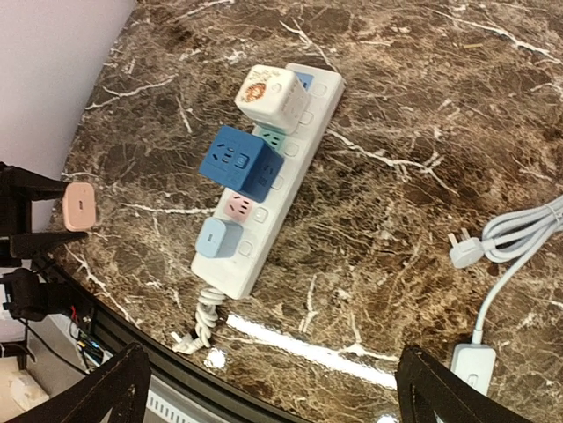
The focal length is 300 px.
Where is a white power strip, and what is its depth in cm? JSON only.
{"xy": [233, 275], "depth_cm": 34.4}
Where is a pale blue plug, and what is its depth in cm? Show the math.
Position in the image: (220, 235)
Endpoints: (212, 257), (225, 220)
Size in the image = sqrt((225 - 212)**2 + (257 - 220)**2) = 39 px
Physical size ~ 4.1 cm
Distance = focal length * physical size / size in the image = 300 * 4.1 / 39 = 31.5 cm
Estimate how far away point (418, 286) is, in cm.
29.6
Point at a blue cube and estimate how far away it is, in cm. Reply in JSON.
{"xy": [241, 162], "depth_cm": 29.3}
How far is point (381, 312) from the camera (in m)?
0.307
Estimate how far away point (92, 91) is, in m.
0.587
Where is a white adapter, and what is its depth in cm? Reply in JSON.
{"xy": [473, 360], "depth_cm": 23.6}
